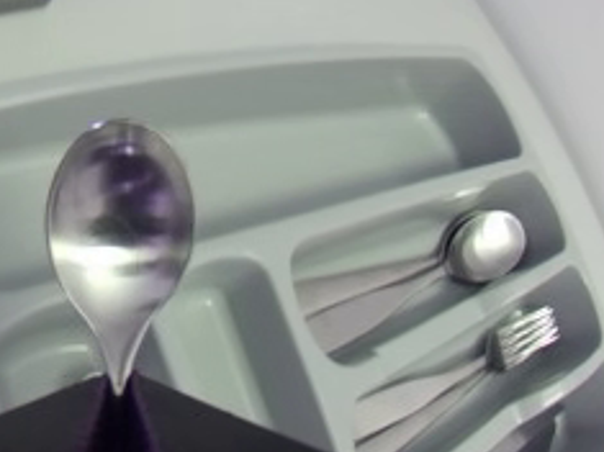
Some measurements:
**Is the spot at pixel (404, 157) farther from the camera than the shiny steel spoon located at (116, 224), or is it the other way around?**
the spot at pixel (404, 157)

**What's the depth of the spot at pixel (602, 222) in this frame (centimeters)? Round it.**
56cm

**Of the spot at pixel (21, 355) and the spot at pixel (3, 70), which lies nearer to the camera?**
the spot at pixel (21, 355)

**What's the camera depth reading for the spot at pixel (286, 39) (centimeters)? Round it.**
37cm

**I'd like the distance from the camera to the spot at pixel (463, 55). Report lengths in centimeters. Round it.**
38cm

